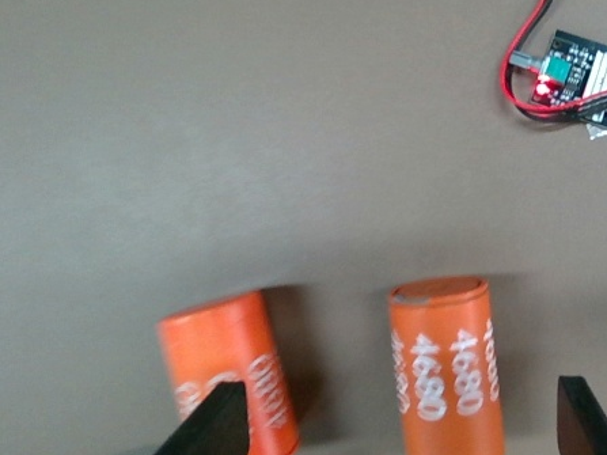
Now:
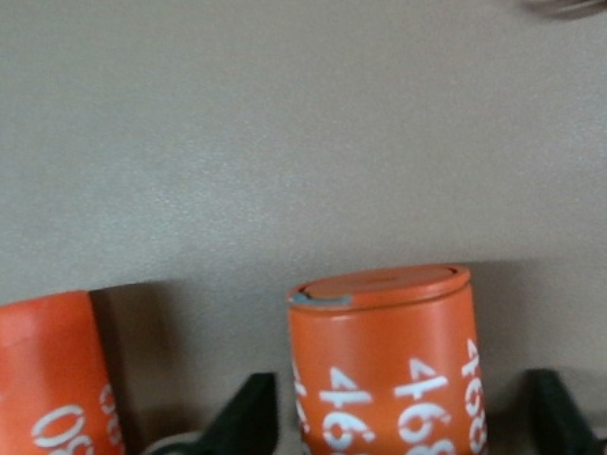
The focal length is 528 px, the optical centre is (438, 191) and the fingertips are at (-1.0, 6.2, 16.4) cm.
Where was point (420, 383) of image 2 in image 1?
[463, 342]
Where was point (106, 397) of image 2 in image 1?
[276, 351]
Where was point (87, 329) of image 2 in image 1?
[263, 312]
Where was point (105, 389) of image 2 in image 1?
[275, 346]
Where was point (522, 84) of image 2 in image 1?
[518, 169]
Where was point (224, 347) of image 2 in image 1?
[338, 323]
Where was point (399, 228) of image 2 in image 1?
[444, 254]
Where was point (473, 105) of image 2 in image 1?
[488, 181]
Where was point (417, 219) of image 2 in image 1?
[454, 248]
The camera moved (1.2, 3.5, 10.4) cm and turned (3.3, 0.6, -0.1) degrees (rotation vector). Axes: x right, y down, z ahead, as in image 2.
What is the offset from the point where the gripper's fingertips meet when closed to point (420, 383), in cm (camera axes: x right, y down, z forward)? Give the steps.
In image 1: (463, 342)
Lens distortion: small
Corrected for the turn = (463, 342) rotated by (-3.3, -0.6, 0.1) degrees = (458, 375)
Parallax in x = 458 - 420 = 38 px
Pixels from centre = 458 - 438 = 20 px
Depth = (focal length * move right - pixels from centre * move ahead) / parallax = (528 * 1.2 - 20 * 10.4) / 38 = (633.6 - 208) / 38 = 425.6 / 38 = 11.2 cm
Right of the camera = (x - centre x) * depth / focal length = (420 - 438) * 11.2 / 528 = -0.4 cm
Down from the camera = (y - centre y) * depth / focal length = (383 - 191) * 11.2 / 528 = 4.1 cm
From the fingertips = (right, down, depth) - fingertips = (-0.4, 4.1, 11.2) - (-1.0, 6.2, 16.4) = (0.6, -2.1, -5.2) cm
Between the fingers? no
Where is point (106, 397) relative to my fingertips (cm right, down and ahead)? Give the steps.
In image 1: (276, 351)
Lens distortion: small
Corrected for the turn = (276, 351) rotated by (-3.3, -0.6, 0.1) degrees = (266, 385)
Parallax in x = 266 - 106 = 160 px
Pixels from centre = 266 - 438 = -172 px
Depth = (focal length * move right - pixels from centre * move ahead) / parallax = (528 * 1.2 - (-172) * 10.4) / 160 = (633.6 - (-1788.8)) / 160 = 2422.4 / 160 = 15.1 cm
Right of the camera = (x - centre x) * depth / focal length = (106 - 438) * 15.1 / 528 = -9.5 cm
Down from the camera = (y - centre y) * depth / focal length = (397 - 191) * 15.1 / 528 = 5.9 cm
From the fingertips = (right, down, depth) - fingertips = (-9.5, 5.9, 15.1) - (-1.0, 6.2, 16.4) = (-8.5, -0.3, -1.3) cm
Between the fingers? no
